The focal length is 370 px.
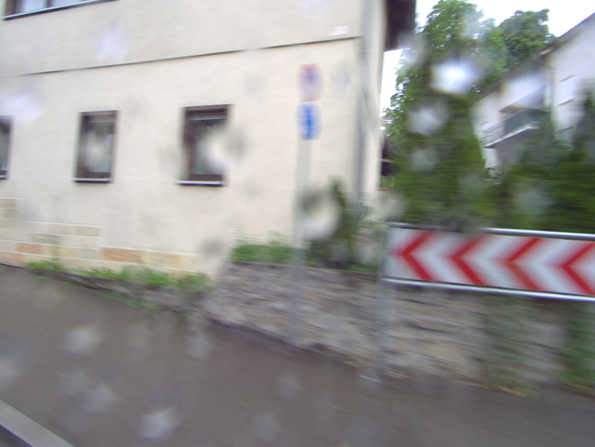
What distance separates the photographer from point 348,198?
5187mm

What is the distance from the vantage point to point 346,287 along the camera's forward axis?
161 inches

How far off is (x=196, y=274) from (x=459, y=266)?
12.4 feet

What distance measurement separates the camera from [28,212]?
6.82 metres

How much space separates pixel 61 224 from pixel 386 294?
5995 millimetres

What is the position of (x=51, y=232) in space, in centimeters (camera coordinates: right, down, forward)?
(-459, 17, 661)

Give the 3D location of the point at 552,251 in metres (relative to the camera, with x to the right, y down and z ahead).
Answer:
(2.46, 0.27, 3.69)

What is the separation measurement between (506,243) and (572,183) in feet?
3.65

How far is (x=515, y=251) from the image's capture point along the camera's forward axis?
12.3 feet

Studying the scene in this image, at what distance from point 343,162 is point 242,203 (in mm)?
1635

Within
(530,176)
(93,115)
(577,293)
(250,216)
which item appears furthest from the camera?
(530,176)

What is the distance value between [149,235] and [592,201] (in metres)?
5.89

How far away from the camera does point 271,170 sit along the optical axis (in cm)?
552

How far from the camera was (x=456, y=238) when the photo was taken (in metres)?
3.82

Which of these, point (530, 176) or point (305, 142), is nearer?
point (305, 142)

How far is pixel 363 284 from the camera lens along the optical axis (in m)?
3.99

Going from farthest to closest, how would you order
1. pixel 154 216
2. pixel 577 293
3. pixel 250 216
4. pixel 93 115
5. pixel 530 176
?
pixel 530 176, pixel 93 115, pixel 154 216, pixel 250 216, pixel 577 293

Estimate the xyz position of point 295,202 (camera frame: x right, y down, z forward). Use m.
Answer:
(-0.04, -0.30, 5.39)

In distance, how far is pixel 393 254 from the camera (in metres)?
3.93

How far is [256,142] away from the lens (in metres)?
5.62

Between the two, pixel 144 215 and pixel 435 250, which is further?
pixel 144 215

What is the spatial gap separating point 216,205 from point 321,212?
5.51 feet

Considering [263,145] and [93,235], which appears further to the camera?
[93,235]
